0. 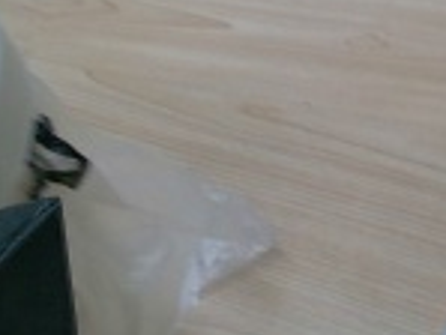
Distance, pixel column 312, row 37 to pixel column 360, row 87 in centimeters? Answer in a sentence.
The Euclidean distance from pixel column 312, row 37 to pixel column 360, row 87 measures 4.5 centimeters.
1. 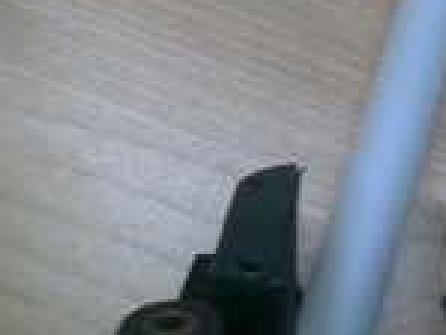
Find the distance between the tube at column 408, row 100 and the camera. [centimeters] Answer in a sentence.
The range from the camera to the tube at column 408, row 100 is 11.0 centimeters.
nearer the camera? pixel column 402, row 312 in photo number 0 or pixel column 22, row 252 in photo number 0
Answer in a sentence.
In the depth comparison of pixel column 402, row 312 in photo number 0 and pixel column 22, row 252 in photo number 0, the closer one is pixel column 22, row 252 in photo number 0.
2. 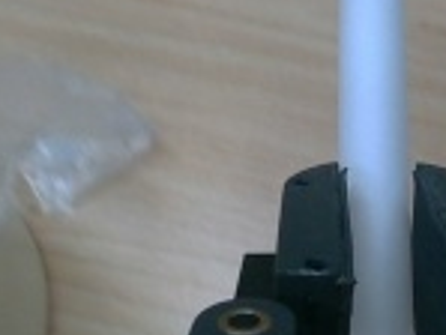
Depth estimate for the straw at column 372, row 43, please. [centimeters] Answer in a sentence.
Along the camera's viewing axis, the straw at column 372, row 43 is 9.1 centimeters out.
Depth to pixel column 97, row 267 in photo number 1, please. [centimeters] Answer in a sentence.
Judging by eye, pixel column 97, row 267 in photo number 1 is 11.7 centimeters from the camera.
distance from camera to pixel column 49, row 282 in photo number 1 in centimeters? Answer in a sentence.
The z-distance from the camera to pixel column 49, row 282 in photo number 1 is 11.7 centimeters.
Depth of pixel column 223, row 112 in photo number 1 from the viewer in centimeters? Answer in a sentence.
The distance between the lens and pixel column 223, row 112 in photo number 1 is 12.3 centimeters.
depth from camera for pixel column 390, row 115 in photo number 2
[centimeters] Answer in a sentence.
Pixel column 390, row 115 in photo number 2 has a depth from the camera of 8.8 centimeters.
